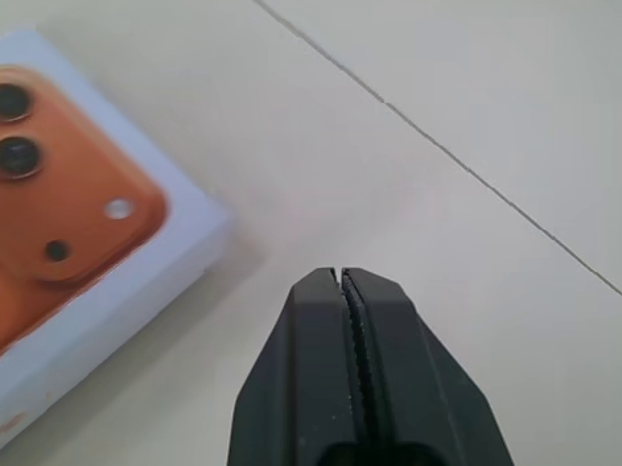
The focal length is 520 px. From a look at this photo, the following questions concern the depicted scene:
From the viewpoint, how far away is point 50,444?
0.437 feet

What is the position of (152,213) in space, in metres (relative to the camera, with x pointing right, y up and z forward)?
(-0.046, 0.006, 0.150)

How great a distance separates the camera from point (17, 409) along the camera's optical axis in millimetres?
124

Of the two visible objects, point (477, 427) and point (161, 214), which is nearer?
point (477, 427)

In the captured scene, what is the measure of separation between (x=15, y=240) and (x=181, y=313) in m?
0.052

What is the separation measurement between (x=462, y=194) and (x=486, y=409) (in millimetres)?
168

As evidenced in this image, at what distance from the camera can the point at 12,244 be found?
0.134m

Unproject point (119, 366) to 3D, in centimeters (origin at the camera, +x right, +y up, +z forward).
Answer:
(-5.6, -3.9, 14.8)

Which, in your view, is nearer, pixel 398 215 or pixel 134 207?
pixel 134 207

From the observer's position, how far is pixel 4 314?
0.410 ft

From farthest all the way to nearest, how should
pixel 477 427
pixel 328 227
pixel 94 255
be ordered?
1. pixel 328 227
2. pixel 94 255
3. pixel 477 427

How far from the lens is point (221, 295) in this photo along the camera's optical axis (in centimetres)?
16.8

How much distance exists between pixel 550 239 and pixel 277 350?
18.4 centimetres

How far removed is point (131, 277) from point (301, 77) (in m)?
0.132

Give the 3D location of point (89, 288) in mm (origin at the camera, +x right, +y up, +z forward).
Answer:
(-58, -15, 135)

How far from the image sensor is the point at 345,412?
2.36 inches

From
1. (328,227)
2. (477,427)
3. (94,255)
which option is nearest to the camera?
(477,427)

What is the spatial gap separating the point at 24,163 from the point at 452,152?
17.0 cm

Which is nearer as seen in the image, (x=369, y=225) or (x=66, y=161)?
(x=66, y=161)

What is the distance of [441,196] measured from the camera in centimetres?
22.0

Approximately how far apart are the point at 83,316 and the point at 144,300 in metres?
0.019

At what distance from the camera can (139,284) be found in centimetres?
14.0

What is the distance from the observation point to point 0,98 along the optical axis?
15.4 centimetres
